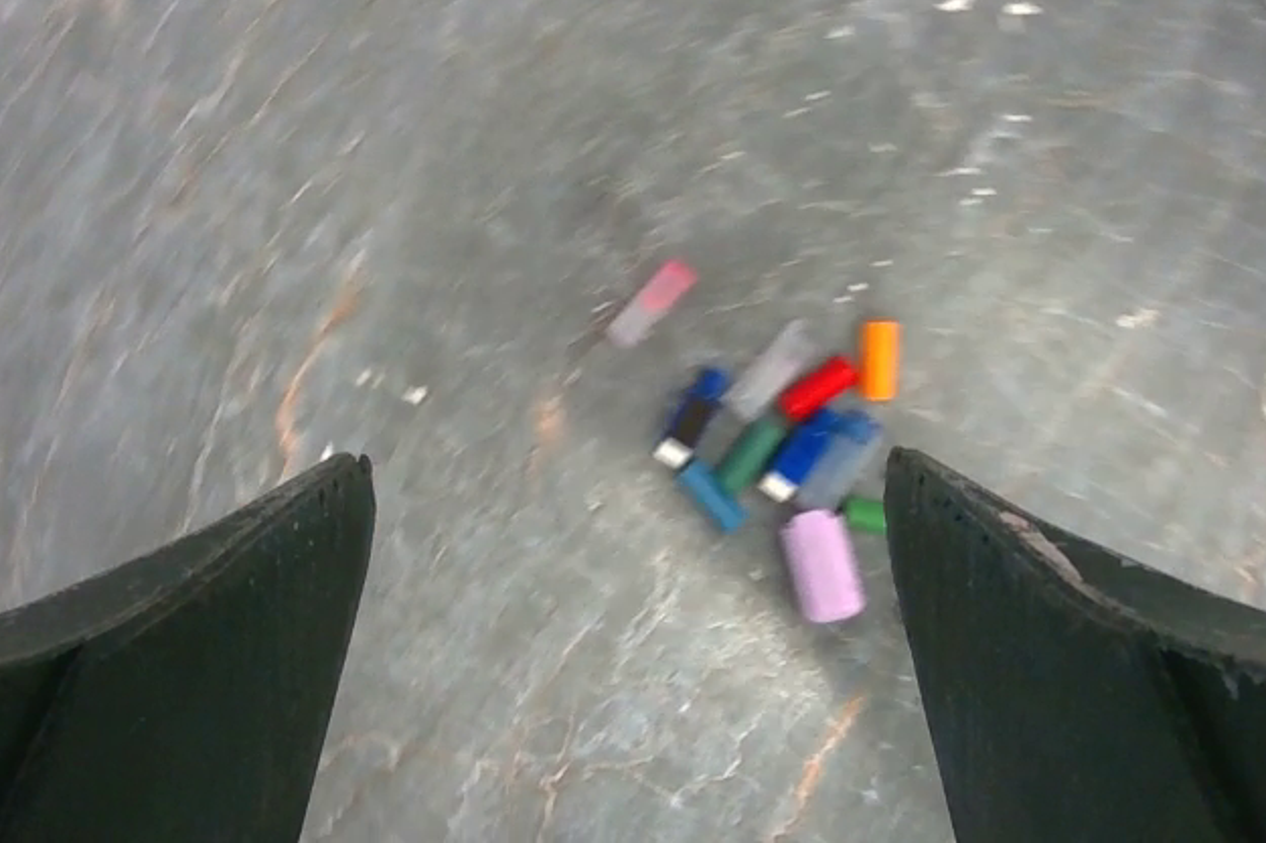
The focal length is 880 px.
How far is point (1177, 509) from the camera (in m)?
0.337
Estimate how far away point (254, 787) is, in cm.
10.1
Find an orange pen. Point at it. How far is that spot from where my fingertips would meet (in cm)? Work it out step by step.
Where the fingertips would meet: pixel (626, 469), depth: about 14.9 cm
Orange pen: pixel (878, 388), depth: about 34.1 cm
Forward = object depth - fingertip depth = 34.1 - 14.9 = 19.2 cm
Right of the fingertips: about 9.5 cm
Down from the fingertips: about -0.7 cm
Distance = sqrt(forward^2 + right^2 + down^2) = sqrt(19.2^2 + 9.5^2 + (-0.7)^2) = 21.4 cm
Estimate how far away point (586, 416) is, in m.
0.357
